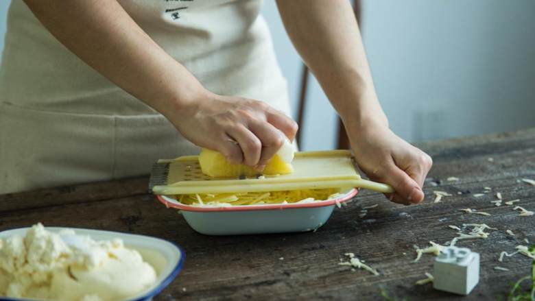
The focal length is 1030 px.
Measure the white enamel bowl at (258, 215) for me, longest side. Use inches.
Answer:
The physical length of the white enamel bowl at (258, 215) comes to roughly 7.6 in.
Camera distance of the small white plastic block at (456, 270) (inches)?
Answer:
The z-distance from the camera to the small white plastic block at (456, 270) is 36.2 in.
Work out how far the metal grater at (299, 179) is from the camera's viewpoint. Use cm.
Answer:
Measured from the camera, the metal grater at (299, 179) is 103.4 cm away.
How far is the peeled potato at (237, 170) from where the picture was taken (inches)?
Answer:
From the viewpoint of this photo, the peeled potato at (237, 170) is 42.2 in away.
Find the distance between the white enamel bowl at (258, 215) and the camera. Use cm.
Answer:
From the lens, the white enamel bowl at (258, 215) is about 102.3 cm away.
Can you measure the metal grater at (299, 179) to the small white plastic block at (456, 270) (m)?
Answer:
The direct distance between the metal grater at (299, 179) and the small white plastic block at (456, 270) works out to 0.194 m.
